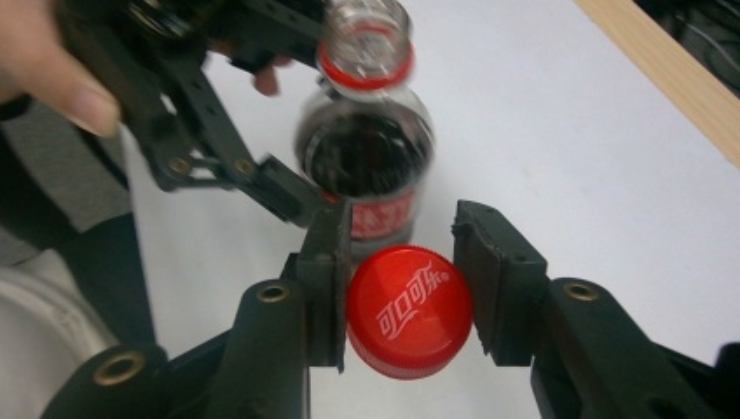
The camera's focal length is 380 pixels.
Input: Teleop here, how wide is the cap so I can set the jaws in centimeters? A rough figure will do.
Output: 3 cm
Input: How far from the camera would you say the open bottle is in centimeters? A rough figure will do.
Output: 15 cm
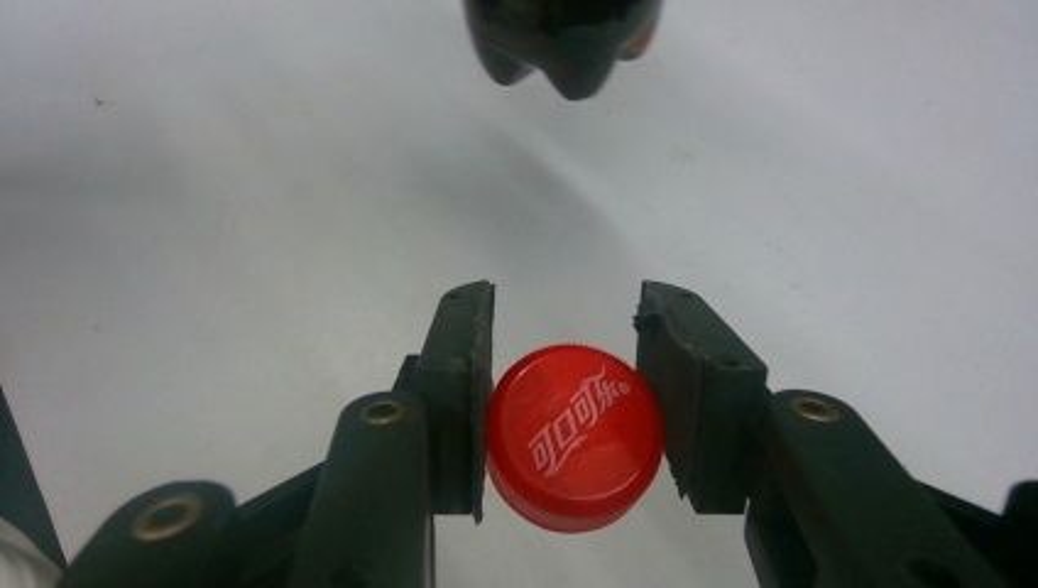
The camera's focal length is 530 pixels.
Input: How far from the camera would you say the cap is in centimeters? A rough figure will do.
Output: 8 cm
